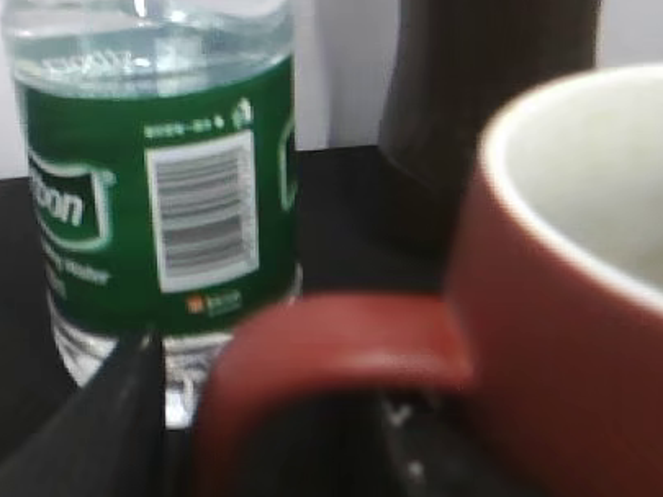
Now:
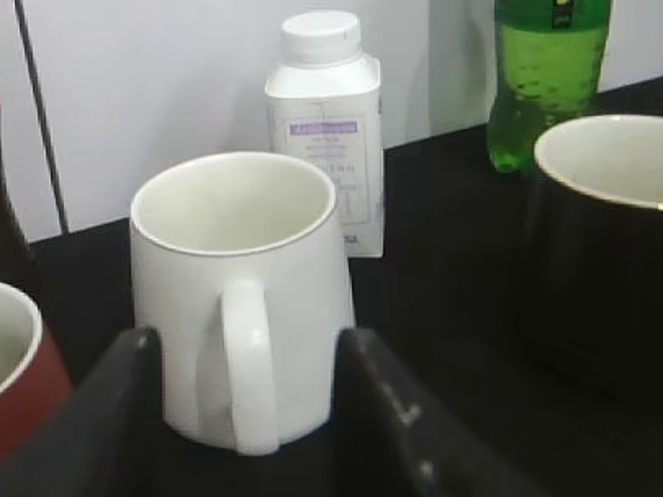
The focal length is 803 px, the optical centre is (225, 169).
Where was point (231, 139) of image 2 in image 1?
out of view
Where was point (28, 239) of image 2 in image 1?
hidden
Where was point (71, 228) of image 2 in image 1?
hidden
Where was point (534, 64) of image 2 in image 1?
out of view
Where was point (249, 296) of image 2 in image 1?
out of view
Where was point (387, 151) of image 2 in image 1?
out of view
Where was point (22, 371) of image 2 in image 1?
out of view
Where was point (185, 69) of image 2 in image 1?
out of view
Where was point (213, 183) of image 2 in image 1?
out of view
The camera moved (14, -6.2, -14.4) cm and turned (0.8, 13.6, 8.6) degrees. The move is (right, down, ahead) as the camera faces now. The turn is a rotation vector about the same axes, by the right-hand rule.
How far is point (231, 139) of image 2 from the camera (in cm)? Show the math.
In image 1: out of view, so can't triangulate
Depth by eye ≈ 49.7 cm
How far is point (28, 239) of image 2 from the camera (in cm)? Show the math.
In image 1: hidden, so can't triangulate
Depth by eye ≈ 46.5 cm
